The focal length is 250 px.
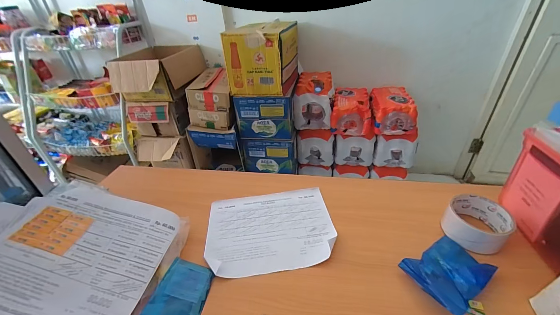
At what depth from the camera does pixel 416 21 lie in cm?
138.2

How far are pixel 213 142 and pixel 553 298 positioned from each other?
1.26 metres

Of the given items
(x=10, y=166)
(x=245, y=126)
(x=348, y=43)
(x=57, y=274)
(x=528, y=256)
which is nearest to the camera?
(x=57, y=274)

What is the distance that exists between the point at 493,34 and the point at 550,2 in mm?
219

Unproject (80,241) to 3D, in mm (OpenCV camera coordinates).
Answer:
(-291, 122, 357)

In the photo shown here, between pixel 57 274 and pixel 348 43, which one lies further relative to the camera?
pixel 348 43

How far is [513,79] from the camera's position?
130.7cm

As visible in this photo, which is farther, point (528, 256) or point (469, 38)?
point (469, 38)

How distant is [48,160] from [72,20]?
90.3cm

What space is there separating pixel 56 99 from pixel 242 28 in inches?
46.38

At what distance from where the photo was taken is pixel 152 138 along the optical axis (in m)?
1.38

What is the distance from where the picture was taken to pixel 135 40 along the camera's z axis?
1493mm

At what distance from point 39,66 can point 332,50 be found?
6.747ft

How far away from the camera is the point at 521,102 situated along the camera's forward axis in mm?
1330

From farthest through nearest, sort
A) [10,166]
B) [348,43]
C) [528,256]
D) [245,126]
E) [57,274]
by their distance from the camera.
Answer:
[348,43], [245,126], [10,166], [528,256], [57,274]

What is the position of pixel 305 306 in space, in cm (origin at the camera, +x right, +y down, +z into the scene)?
(3.4, 19.7, 32.5)

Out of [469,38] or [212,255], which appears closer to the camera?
[212,255]

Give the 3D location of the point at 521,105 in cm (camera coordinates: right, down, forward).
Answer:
(131.7, -28.1, 133.6)

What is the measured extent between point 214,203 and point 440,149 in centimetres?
160.1

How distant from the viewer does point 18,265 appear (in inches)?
12.60

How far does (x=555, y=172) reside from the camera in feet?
1.10

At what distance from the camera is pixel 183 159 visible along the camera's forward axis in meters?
1.42

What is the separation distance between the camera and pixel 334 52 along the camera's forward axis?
5.339 feet
